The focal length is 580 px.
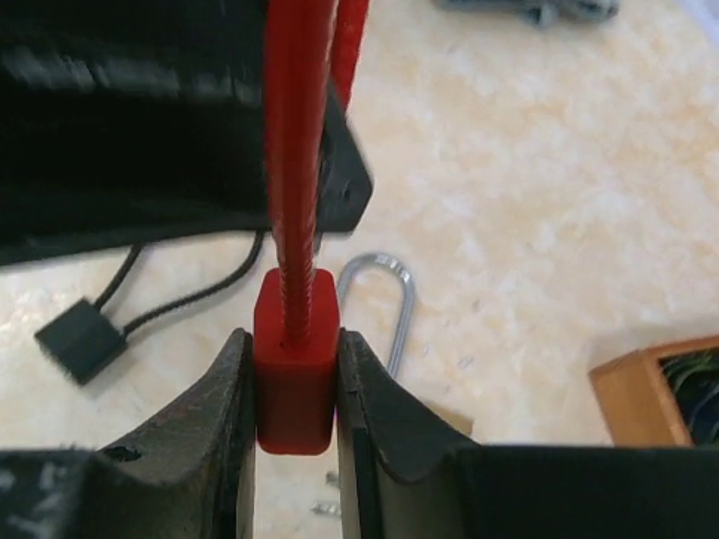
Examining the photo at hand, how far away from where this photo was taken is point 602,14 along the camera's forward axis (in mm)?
487

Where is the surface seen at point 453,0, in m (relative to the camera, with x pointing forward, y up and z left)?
(0.464, 0.214, -0.074)

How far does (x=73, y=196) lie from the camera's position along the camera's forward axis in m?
0.073

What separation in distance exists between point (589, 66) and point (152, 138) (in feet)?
1.590

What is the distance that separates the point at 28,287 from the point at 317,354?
0.238 meters

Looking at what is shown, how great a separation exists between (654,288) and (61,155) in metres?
0.408

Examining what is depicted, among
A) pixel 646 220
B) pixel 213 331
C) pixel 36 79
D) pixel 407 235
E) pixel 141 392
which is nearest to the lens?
pixel 36 79

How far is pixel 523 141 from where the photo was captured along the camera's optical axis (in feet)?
1.407

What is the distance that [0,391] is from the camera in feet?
0.887

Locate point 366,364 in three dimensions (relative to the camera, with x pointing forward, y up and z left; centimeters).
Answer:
(11.5, -1.9, -0.1)

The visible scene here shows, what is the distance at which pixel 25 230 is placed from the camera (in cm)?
6.8

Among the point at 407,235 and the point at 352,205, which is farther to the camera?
the point at 407,235

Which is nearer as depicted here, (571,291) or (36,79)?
(36,79)

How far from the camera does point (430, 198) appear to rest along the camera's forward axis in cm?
38.6

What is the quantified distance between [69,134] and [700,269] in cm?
44.6

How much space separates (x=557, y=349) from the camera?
14.27 inches

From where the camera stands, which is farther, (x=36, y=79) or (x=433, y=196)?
(x=433, y=196)

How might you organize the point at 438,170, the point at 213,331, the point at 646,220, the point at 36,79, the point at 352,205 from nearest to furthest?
1. the point at 36,79
2. the point at 352,205
3. the point at 213,331
4. the point at 438,170
5. the point at 646,220

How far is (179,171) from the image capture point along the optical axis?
0.266ft

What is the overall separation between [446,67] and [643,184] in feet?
0.558

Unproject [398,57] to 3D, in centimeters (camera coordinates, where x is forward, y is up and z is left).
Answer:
(43.4, 15.8, -2.9)

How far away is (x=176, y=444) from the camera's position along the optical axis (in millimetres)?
77

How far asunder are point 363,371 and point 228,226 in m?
0.039
